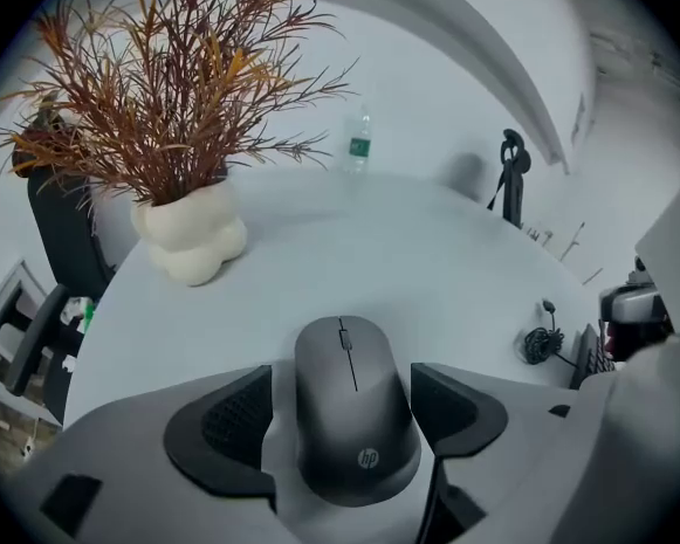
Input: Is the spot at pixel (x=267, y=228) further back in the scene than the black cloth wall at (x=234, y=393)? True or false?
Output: I can't spot any black cloth wall.
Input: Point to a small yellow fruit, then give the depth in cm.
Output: I don't see a small yellow fruit.
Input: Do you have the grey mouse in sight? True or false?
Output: True
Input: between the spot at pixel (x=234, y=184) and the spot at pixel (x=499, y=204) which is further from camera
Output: The spot at pixel (x=499, y=204)
